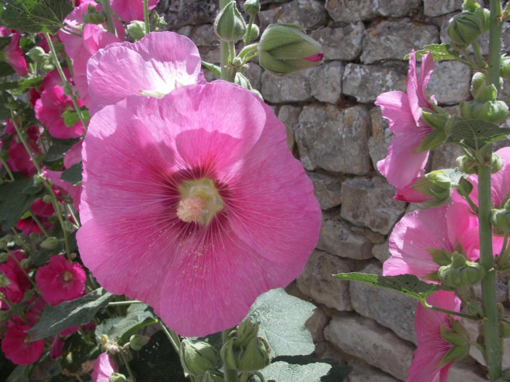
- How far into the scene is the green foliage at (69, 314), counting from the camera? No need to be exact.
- Estimated at 0.54 m.
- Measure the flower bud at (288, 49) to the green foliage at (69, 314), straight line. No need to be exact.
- I'd say 0.30 m.
